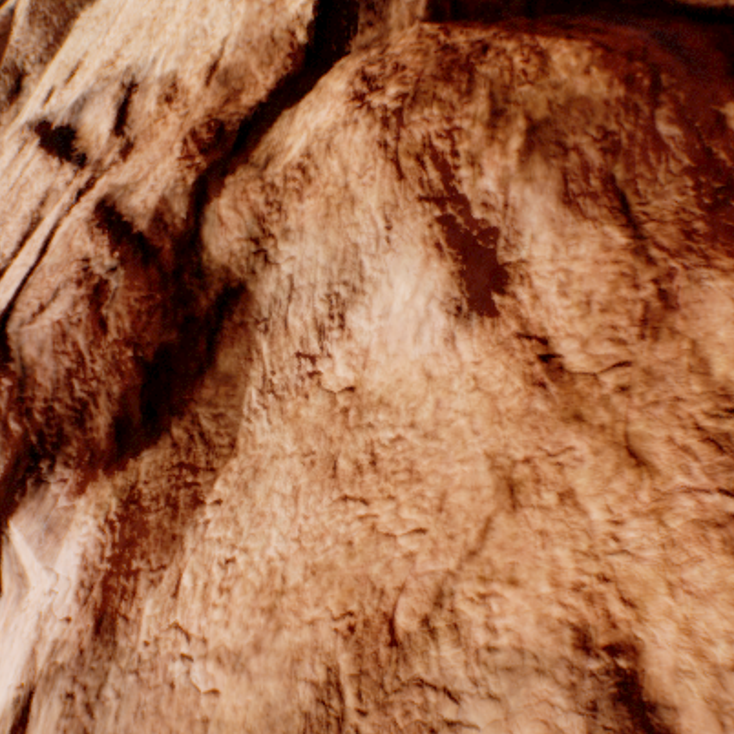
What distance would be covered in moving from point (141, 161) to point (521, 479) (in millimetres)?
3375

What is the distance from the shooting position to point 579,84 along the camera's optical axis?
8.49ft

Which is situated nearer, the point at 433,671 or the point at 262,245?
the point at 433,671

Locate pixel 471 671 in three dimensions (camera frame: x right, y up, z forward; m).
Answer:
(0.30, -0.89, 1.70)

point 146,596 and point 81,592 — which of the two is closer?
point 146,596

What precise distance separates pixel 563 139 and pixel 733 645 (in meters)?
1.96

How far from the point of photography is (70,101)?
561cm

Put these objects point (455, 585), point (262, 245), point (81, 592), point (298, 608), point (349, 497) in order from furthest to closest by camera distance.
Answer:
point (262, 245) > point (81, 592) > point (349, 497) > point (298, 608) > point (455, 585)

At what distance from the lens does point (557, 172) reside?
8.27 feet

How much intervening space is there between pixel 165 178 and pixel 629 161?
2.64 metres

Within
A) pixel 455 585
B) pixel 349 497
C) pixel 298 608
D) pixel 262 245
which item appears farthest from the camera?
pixel 262 245

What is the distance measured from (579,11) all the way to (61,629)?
411 centimetres

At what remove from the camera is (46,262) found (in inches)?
151

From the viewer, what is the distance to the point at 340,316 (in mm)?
2872

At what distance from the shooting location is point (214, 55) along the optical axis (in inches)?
158

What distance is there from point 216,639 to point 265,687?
13.6 inches

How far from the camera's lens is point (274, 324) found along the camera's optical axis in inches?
122

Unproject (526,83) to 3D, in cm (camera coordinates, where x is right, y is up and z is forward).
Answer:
(69, 124, 268)

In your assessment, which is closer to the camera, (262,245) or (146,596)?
(146,596)

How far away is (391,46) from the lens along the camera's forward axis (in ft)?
10.8

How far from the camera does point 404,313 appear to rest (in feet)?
8.72

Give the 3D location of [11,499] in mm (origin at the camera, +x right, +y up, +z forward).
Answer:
(-2135, -797, 3318)

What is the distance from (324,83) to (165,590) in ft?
9.46
